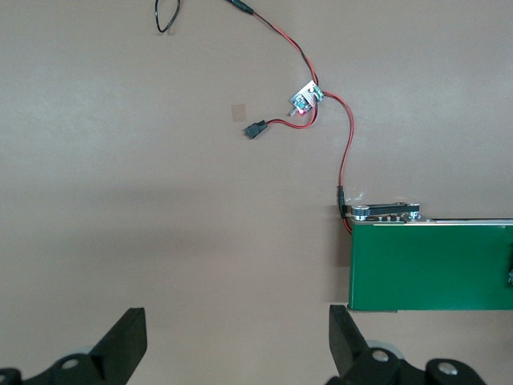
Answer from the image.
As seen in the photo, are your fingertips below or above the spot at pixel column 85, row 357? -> above
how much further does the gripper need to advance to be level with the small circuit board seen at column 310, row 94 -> 14.9 inches
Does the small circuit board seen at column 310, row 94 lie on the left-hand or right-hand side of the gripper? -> right
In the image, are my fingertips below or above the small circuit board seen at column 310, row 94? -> below
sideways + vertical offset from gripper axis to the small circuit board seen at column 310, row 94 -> right 3.8 inches / up 7.9 inches
